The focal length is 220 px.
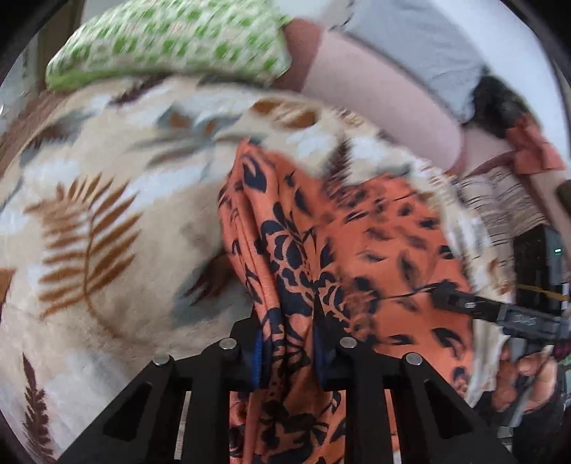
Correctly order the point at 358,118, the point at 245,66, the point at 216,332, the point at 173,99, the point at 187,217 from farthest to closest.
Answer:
the point at 358,118
the point at 245,66
the point at 173,99
the point at 187,217
the point at 216,332

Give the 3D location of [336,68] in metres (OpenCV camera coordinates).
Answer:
(0.126, -0.438, 0.402)

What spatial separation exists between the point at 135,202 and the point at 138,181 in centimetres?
2.7

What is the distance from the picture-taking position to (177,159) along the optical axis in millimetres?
205

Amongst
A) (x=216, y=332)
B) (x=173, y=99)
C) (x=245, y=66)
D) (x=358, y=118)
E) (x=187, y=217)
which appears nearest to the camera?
(x=216, y=332)

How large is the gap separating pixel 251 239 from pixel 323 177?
213mm

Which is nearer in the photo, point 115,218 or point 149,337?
point 149,337

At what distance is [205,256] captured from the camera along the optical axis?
0.564 ft

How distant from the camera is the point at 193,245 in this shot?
17.2cm

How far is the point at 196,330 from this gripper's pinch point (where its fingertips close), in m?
0.069

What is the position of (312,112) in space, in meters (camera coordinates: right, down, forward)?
(0.053, -0.263, 0.378)

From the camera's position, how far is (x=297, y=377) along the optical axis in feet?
0.275

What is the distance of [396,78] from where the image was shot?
432 millimetres

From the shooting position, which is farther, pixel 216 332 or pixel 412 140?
pixel 412 140

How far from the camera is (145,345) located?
115 millimetres

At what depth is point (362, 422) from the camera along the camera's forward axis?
0.042 metres

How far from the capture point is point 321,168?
296mm

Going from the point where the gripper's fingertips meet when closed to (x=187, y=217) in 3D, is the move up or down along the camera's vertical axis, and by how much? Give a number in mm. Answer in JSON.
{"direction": "up", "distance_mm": 59}

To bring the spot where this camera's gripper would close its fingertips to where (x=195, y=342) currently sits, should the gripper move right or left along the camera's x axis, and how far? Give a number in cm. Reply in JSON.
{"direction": "left", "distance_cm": 6.4}

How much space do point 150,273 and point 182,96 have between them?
285 mm

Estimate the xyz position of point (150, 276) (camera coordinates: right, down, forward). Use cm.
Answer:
(-10.2, 2.4, 14.2)

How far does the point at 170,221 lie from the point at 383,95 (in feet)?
1.992

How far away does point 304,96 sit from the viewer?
16.31 inches

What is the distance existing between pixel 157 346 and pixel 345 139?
425 mm

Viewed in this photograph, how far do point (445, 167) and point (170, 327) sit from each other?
911 mm

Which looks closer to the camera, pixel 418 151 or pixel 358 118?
pixel 358 118

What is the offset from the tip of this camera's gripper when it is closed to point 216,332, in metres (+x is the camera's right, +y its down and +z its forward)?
(-0.050, 0.030, 0.015)
